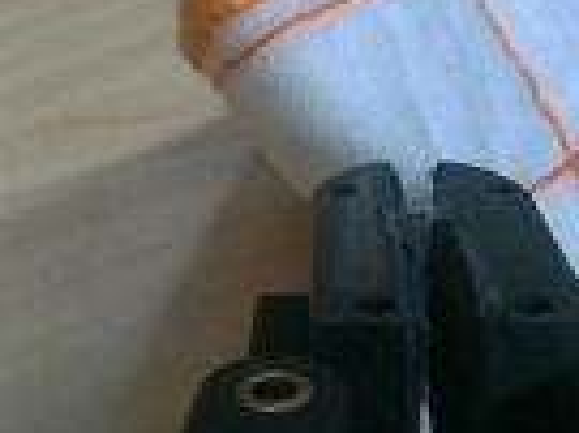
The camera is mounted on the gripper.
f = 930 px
Estimate how far from the lens the spot at pixel (383, 383) is. Answer: 0.078 metres
Between the spot at pixel (315, 383) and the spot at pixel (272, 96), what's the distance? Answer: 0.054 metres
Depth of the spot at pixel (315, 383) from the viewer? Answer: 0.072 metres
distance from camera to the spot at pixel (336, 117)? Answer: 0.117 metres
Any idea how far the spot at pixel (383, 383) is from the spot at pixel (336, 117)? Answer: 0.047 metres
Tell me the distance from the camera to the spot at pixel (555, 400). Answer: 0.076 metres
camera to the spot at pixel (306, 396) distance pls Answer: 0.071 metres
